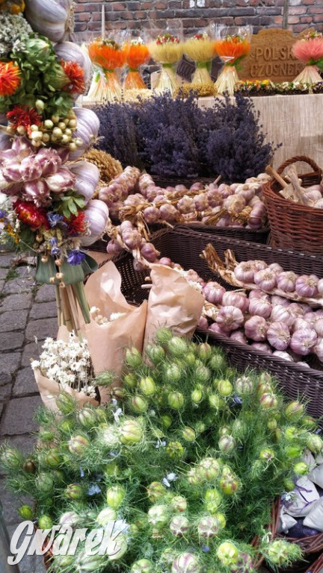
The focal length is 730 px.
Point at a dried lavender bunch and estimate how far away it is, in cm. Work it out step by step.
Pixel: (235, 140)
Edges: (226, 98), (244, 180)
Size in the image = sqrt((244 - 226)**2 + (180 - 98)**2) = 84 px
Physical size ~ 29.1 cm
Distance = focal length * physical size / size in the image = 730 * 29.1 / 84 = 252.9 cm
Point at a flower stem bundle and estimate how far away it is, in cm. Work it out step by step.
Pixel: (231, 55)
Edges: (223, 92), (236, 28)
Size in the image = sqrt((236 - 223)**2 + (92 - 28)**2) = 65 px
Physical size ~ 31.2 cm
Distance = focal length * physical size / size in the image = 730 * 31.2 / 65 = 350.4 cm
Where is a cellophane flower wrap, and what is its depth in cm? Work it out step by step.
Pixel: (167, 54)
Edges: (165, 91), (173, 21)
Size in the image = sqrt((173 - 165)**2 + (91 - 21)**2) = 70 px
Physical size ~ 34.1 cm
Distance = focal length * physical size / size in the image = 730 * 34.1 / 70 = 355.6 cm
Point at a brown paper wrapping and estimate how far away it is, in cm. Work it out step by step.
Pixel: (114, 330)
Edges: (108, 398), (110, 261)
Size in the image = sqrt((110 - 108)**2 + (398 - 261)**2) = 137 px
Physical size ~ 33.3 cm
Distance = focal length * physical size / size in the image = 730 * 33.3 / 137 = 177.4 cm
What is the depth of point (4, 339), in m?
2.896
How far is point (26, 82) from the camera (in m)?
1.632
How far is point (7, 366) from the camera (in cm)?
271.9
